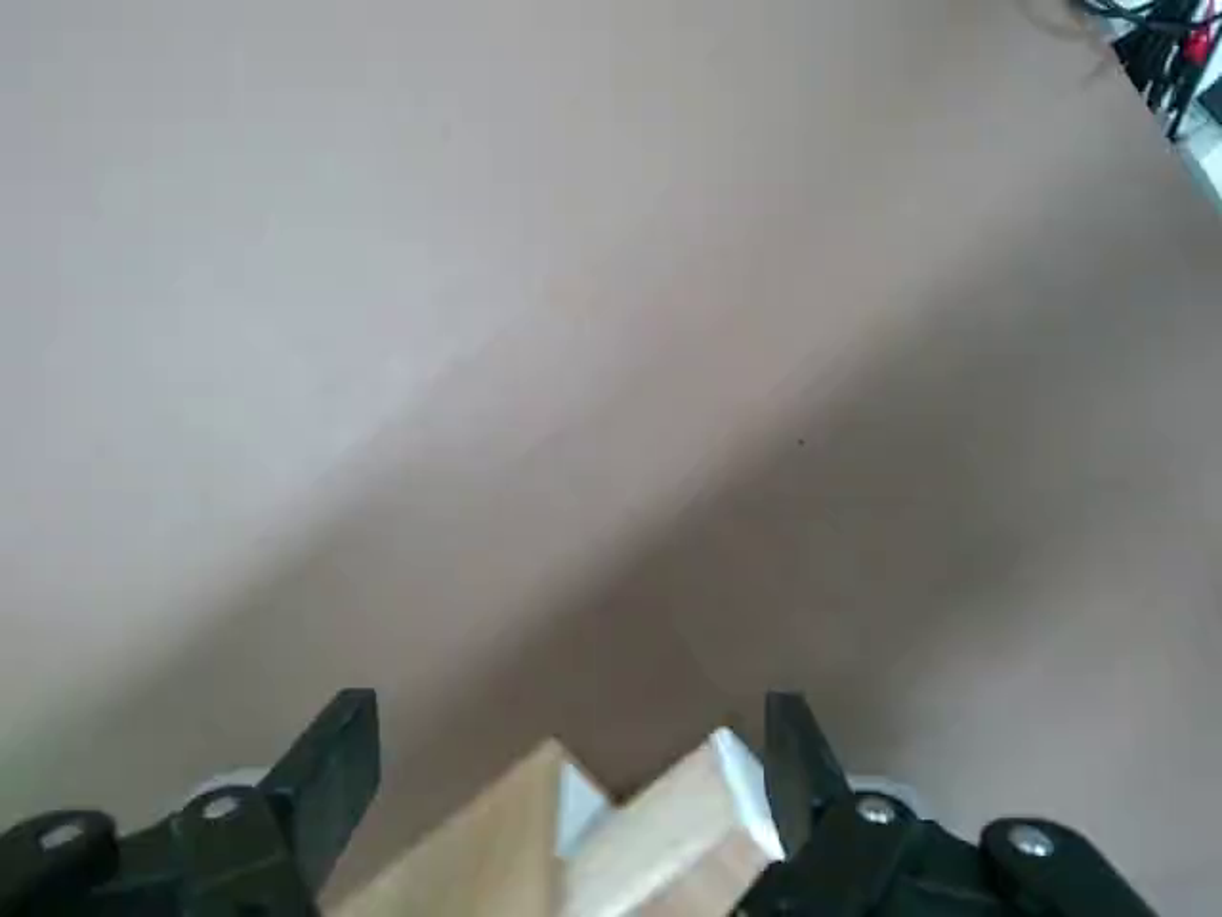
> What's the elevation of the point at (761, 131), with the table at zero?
Measured up from the table, the point at (761, 131) is at 0.0in.
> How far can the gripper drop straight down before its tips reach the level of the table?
To bring its tips level with the table, the hand must descend 13.4in.
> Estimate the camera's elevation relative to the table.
The camera is 19.1in above the table.
